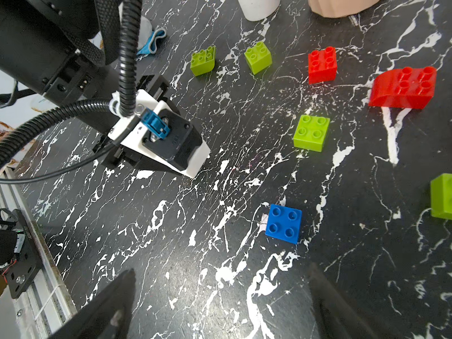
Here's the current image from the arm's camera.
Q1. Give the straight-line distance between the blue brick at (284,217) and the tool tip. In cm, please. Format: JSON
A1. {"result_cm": 11.9}

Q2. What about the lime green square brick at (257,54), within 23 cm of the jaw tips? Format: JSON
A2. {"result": false}

